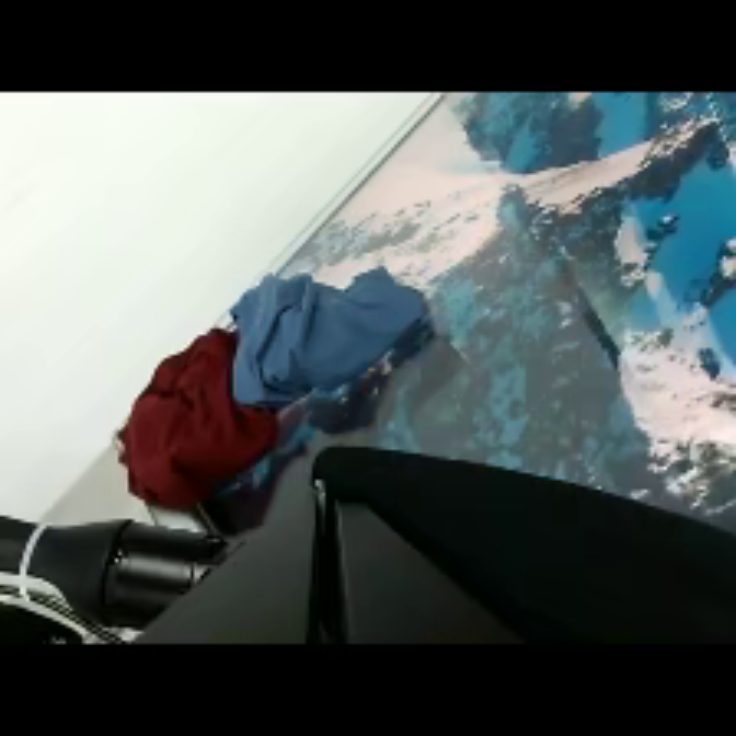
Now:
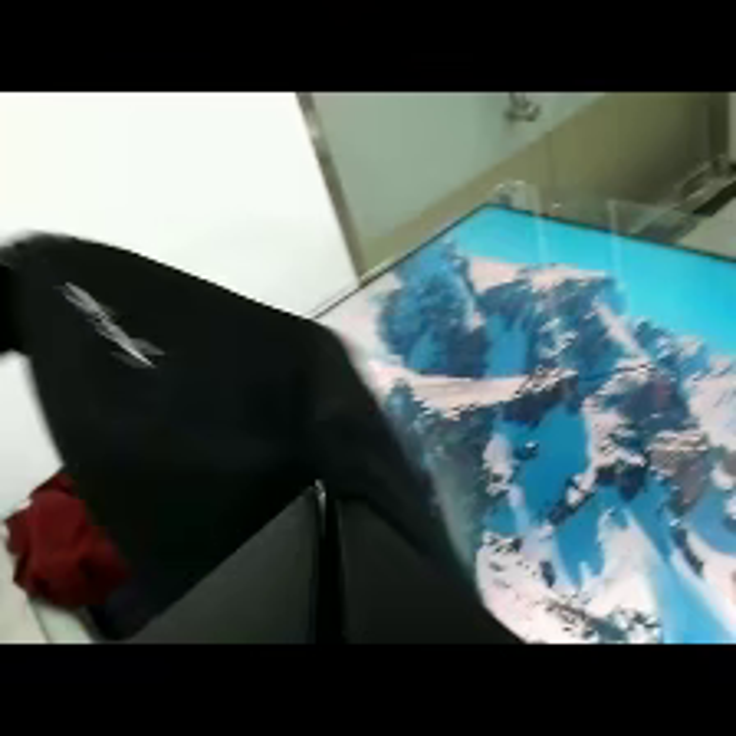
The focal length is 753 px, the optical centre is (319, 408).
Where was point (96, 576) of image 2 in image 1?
[192, 474]
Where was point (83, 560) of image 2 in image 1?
[174, 460]
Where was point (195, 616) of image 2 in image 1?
on the gripper
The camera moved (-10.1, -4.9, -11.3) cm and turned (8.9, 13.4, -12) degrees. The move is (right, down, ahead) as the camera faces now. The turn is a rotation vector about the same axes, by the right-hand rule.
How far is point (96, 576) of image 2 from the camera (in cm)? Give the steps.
Match in image 1: (192, 474)
Lens distortion: small
Corrected for the turn = (192, 474) rotated by (-8.9, -13.4, 12) degrees = (-30, 553)
Disparity in x = -30 - 96 = -126 px
Pixels from centre = -30 - 319 = -349 px
Depth = (focal length * move right - pixels from centre * move ahead) / disparity = (753 * (-10.1) - (-349) * (-11.3)) / (-126) = (-7605.3 - 3943.7) / (-126) = -11549 / (-126) = 91.7 cm
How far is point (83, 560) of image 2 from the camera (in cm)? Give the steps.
Match in image 1: (174, 460)
Lens distortion: small
Corrected for the turn = (174, 460) rotated by (-8.9, -13.4, 12) degrees = (-47, 534)
Disparity in x = -47 - 83 = -130 px
Pixels from centre = -47 - 319 = -366 px
Depth = (focal length * move right - pixels from centre * move ahead) / disparity = (753 * (-10.1) - (-366) * (-11.3)) / (-130) = (-7605.3 - 4135.8) / (-130) = -11741.1 / (-130) = 90.3 cm
